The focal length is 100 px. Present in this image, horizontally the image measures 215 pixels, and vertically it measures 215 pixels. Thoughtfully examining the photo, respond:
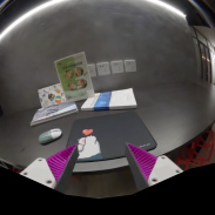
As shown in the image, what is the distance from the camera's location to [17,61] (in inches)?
21.40

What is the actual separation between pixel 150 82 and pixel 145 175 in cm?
84.6

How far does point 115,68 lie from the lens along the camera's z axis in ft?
2.342

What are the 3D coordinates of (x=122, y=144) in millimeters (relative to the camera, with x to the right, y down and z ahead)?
(50, 115, 310)

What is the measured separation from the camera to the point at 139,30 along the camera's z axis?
607 millimetres

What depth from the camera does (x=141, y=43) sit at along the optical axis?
655mm

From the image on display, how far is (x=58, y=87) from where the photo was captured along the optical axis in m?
0.694

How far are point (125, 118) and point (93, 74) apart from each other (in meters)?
0.427

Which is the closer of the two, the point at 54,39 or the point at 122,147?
the point at 122,147

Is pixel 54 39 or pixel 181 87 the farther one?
pixel 181 87

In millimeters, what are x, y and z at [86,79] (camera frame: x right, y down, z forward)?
(-136, -185, 645)

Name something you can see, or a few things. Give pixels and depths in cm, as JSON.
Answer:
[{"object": "dark rectangular mat", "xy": [114, 131], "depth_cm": 37.5}]

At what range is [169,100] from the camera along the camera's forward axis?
0.549 metres

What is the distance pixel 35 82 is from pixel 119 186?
4.370 ft

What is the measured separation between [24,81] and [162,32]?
1300 mm

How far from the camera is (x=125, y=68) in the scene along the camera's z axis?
2.372 feet

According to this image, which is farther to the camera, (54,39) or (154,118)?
(54,39)

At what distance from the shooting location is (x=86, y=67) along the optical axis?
24.10 inches
